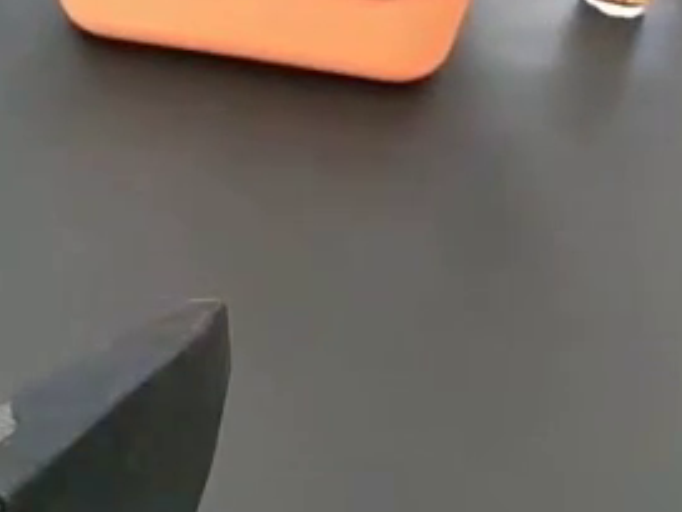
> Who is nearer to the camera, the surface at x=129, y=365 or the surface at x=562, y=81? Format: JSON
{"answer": "surface at x=129, y=365"}
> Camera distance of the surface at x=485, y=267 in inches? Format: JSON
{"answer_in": 11.7}
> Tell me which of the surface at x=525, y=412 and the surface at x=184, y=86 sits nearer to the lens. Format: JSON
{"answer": "surface at x=525, y=412"}
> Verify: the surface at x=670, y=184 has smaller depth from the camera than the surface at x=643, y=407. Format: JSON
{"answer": false}
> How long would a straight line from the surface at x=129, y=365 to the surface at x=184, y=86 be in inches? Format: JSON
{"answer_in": 11.4}
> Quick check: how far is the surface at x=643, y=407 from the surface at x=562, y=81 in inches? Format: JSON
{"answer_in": 7.9}
